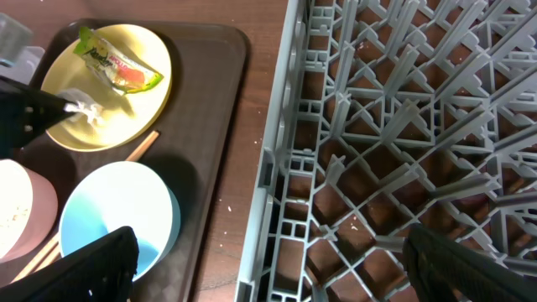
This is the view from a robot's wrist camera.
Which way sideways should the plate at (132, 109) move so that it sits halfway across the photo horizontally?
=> right
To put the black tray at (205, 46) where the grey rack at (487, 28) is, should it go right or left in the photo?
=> right
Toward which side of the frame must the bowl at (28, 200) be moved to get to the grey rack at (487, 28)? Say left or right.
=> right
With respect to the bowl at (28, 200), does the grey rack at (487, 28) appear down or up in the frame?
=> up
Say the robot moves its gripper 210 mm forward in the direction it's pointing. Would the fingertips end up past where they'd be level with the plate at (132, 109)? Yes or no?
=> no
